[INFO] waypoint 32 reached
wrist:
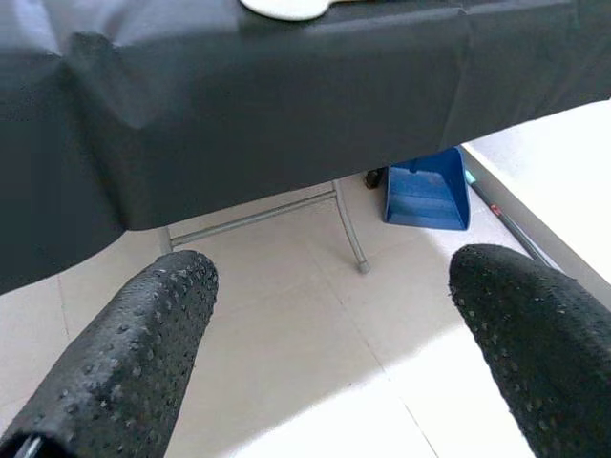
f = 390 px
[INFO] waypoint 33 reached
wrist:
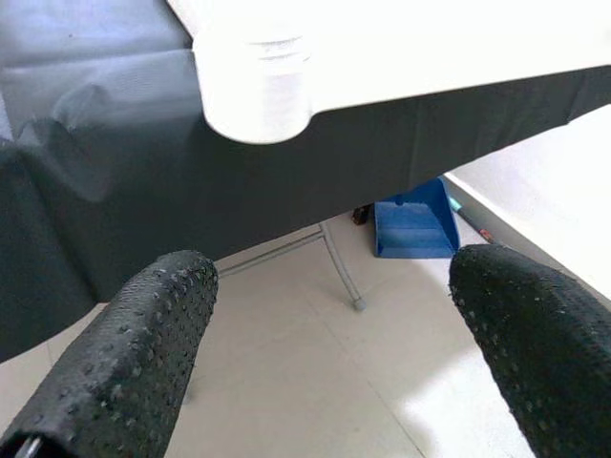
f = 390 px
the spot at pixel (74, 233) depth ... 24.8 centimeters.
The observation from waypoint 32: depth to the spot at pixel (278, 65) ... 27.0 centimeters.
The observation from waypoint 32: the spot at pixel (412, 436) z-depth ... 75.3 centimeters.
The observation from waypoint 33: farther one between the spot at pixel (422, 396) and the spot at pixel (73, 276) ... The spot at pixel (422, 396).
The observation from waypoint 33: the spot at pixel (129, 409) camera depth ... 5.9 centimeters.
